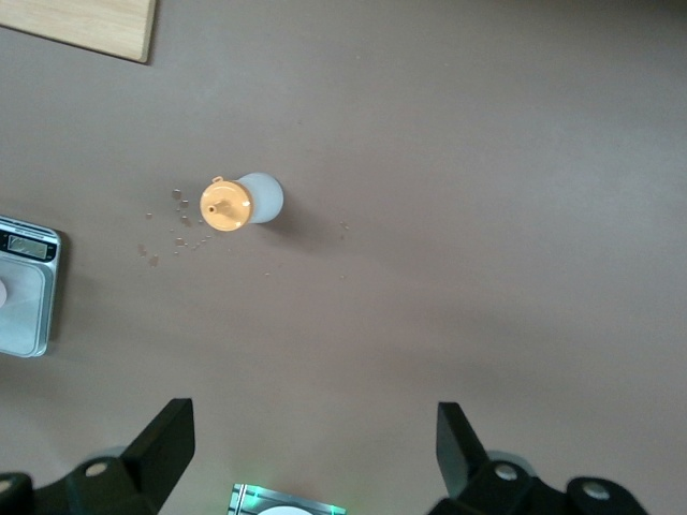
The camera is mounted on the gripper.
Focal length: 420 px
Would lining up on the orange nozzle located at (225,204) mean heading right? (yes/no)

no

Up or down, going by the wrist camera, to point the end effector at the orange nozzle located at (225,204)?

up

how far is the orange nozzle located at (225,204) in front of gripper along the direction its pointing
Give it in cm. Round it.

28

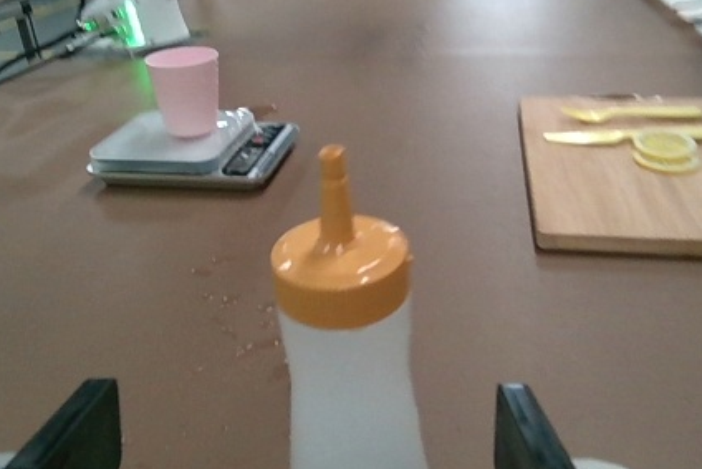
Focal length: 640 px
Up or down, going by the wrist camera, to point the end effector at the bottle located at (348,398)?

down

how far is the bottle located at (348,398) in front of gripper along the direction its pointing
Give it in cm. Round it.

8

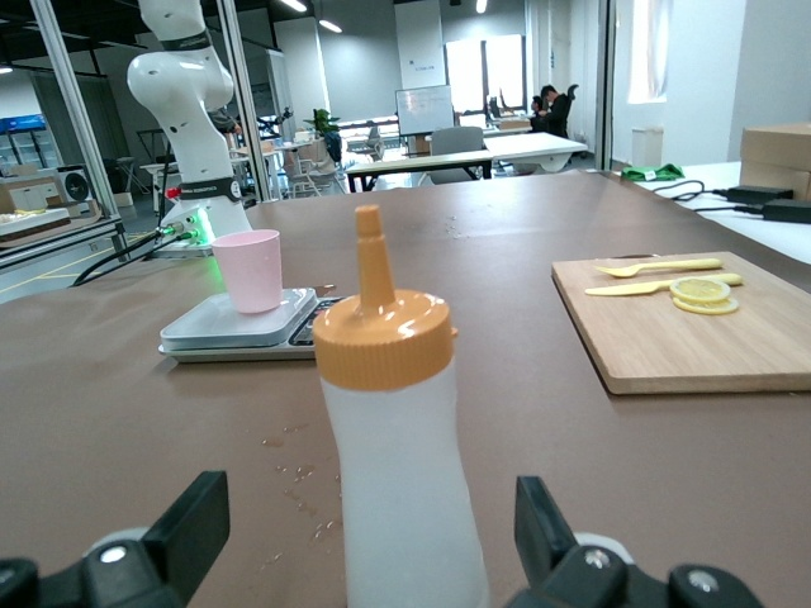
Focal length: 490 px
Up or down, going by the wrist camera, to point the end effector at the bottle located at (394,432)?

up

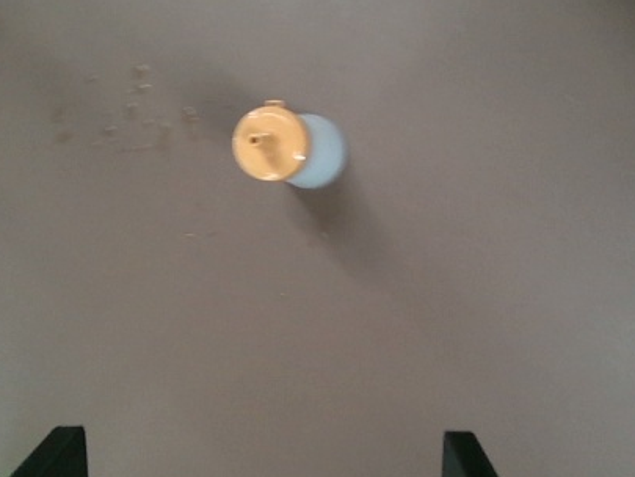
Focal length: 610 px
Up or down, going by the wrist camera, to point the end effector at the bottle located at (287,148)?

up

